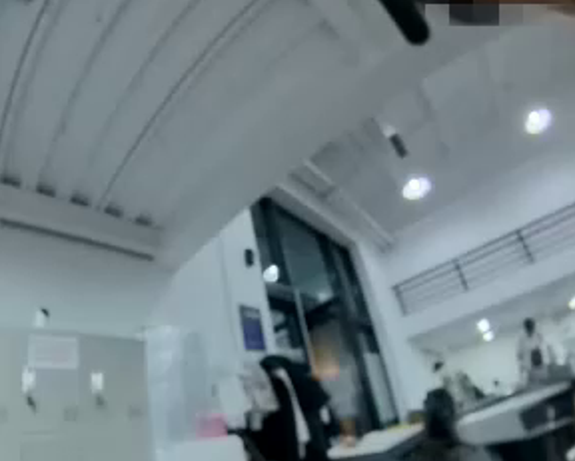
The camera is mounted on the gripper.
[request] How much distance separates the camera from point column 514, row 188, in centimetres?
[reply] 589.6
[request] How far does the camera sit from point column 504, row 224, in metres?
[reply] 5.813
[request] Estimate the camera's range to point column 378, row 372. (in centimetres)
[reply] 491.1
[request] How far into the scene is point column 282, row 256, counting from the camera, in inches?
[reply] 175.2
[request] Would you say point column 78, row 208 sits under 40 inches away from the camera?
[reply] no
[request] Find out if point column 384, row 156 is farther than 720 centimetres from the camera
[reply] no
